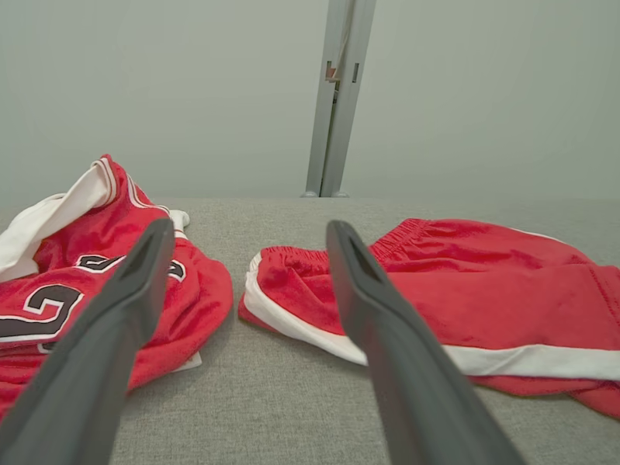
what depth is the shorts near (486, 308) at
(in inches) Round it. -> around 11 inches
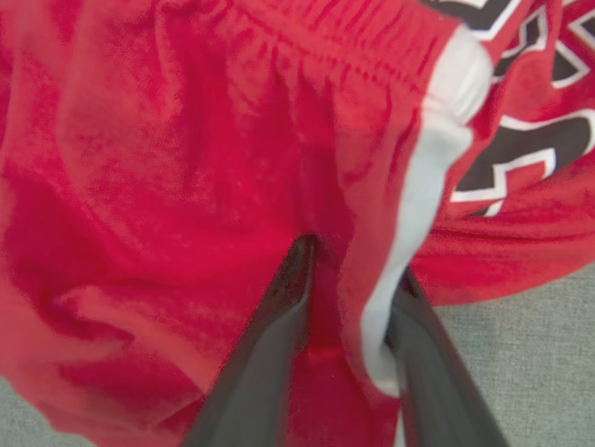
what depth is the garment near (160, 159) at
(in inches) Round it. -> around 4 inches
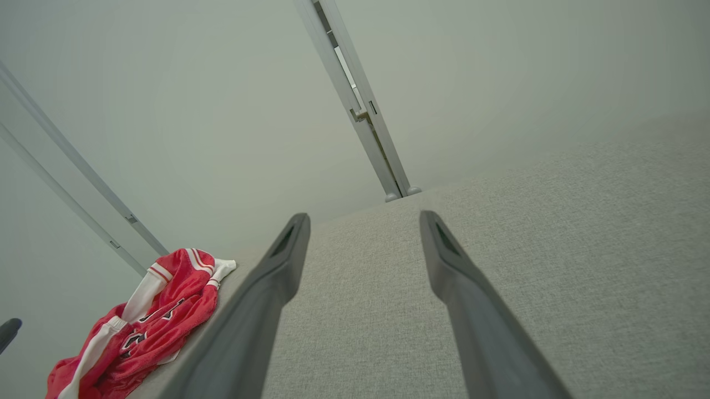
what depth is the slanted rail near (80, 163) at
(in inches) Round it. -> around 38 inches
